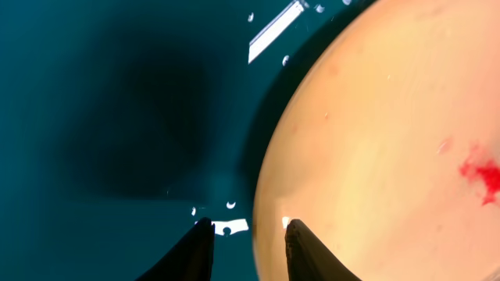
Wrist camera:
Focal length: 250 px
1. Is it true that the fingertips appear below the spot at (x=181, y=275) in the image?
No
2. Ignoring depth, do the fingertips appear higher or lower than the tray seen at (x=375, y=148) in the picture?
Lower
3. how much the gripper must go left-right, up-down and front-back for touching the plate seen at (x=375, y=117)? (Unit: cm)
Right by 5.7 centimeters, up by 3.2 centimeters and forward by 3.6 centimeters
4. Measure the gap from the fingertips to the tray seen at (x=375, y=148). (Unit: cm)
Approximately 7.0 centimeters
